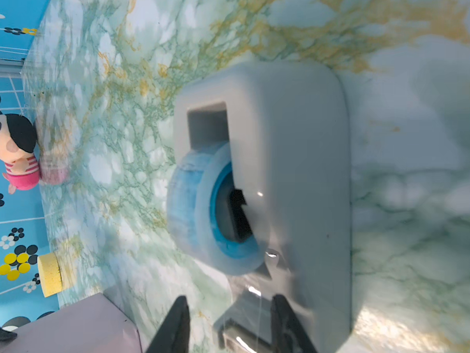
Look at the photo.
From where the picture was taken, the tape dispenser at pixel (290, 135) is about 0.082 m away.
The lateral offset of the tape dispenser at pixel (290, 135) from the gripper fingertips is 0.021 m right.
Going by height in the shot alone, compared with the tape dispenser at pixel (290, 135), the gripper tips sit lower.
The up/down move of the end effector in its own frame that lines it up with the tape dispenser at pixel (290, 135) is 0.058 m up.
